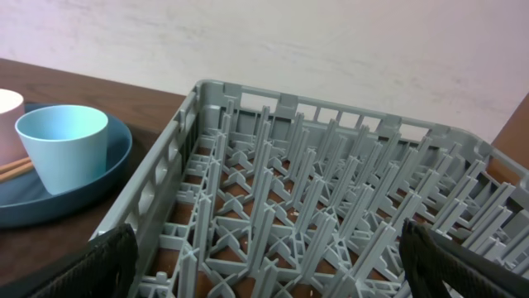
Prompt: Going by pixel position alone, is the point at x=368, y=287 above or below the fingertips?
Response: Below.

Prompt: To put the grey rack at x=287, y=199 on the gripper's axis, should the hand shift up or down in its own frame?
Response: Down.

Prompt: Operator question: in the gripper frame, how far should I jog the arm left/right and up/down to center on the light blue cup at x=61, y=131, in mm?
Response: Left 226 mm and down 36 mm.

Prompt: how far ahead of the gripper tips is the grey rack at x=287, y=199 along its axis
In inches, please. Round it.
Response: 9 in.

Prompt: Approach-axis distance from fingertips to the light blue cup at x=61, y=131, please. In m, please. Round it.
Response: 0.21 m.

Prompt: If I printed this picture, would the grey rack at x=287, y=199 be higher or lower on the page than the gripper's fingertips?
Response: Higher.

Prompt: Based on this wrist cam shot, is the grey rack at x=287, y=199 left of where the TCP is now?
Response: No.

